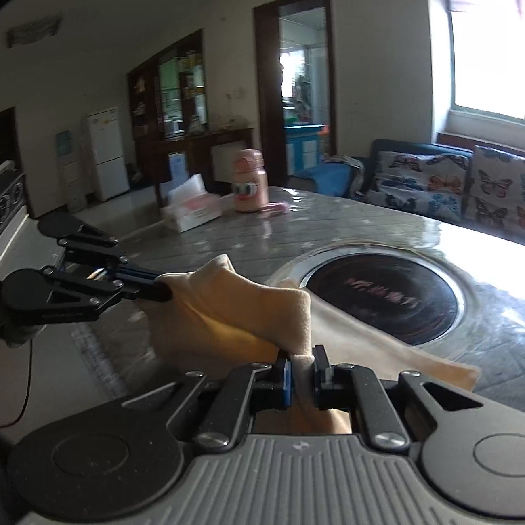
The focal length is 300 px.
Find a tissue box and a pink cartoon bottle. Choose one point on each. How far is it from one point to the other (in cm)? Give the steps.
Tissue box: pixel (194, 212), depth ≈ 65.9 cm
Pink cartoon bottle: pixel (250, 194), depth ≈ 71.1 cm
Offset across the image ≈ 13.5 cm
Depth offset = 71.1 - 65.9 = 5.2 cm
Distance = √(offset across the image² + depth offset²) = √(13.5² + 5.2²) = 14.5 cm
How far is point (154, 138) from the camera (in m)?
3.979
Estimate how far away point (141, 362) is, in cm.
31.7
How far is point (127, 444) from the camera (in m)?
0.048
